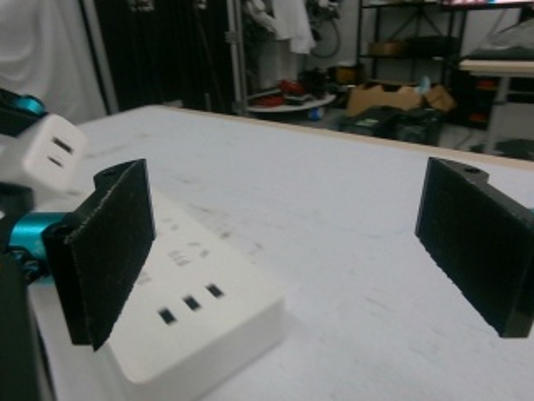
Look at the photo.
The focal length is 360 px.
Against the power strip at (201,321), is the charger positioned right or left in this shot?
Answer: Left
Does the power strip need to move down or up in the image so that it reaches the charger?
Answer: Up
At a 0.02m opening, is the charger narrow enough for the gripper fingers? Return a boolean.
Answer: False
